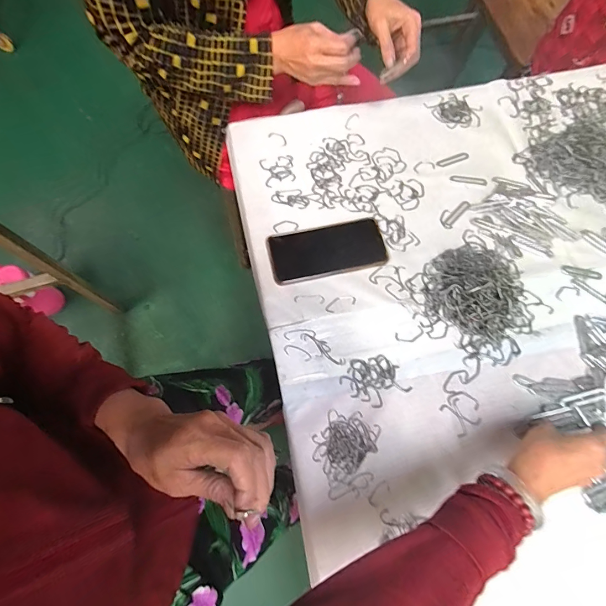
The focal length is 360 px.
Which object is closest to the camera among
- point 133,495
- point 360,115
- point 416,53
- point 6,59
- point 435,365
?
point 133,495

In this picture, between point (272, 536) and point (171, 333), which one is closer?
point (272, 536)

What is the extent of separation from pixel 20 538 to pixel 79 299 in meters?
1.336

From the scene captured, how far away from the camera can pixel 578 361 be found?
48.3 centimetres

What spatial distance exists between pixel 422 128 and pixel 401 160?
83mm

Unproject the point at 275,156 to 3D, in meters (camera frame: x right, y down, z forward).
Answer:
(-0.045, -0.239, 0.581)

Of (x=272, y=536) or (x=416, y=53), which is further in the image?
(x=272, y=536)

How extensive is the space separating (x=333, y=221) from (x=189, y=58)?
1.057ft

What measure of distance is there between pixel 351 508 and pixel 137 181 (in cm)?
152.2

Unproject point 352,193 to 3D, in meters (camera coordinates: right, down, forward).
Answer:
(0.078, -0.173, 0.563)

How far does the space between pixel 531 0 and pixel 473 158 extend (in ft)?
2.775

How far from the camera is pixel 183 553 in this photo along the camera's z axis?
1.309 feet

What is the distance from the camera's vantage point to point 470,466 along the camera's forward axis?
433 millimetres

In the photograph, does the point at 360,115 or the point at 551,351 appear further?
the point at 360,115

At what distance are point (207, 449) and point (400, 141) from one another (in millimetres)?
565

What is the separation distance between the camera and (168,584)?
0.380 meters

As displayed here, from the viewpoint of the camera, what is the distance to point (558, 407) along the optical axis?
452 mm

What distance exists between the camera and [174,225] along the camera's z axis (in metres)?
1.418

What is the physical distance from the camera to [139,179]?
4.931 ft

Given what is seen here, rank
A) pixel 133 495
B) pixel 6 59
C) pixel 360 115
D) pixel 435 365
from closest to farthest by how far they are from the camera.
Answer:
pixel 133 495, pixel 435 365, pixel 360 115, pixel 6 59

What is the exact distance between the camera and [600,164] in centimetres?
57.6

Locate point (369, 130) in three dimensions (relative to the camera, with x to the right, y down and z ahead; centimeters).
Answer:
(11.2, -29.3, 60.4)

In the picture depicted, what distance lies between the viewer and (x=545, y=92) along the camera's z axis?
651 millimetres
